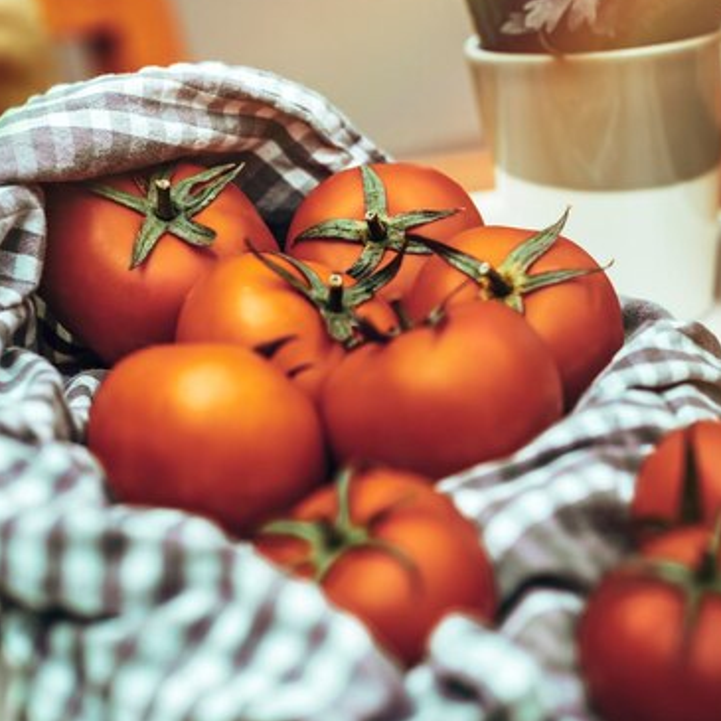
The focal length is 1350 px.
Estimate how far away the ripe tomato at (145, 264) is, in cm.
48.2
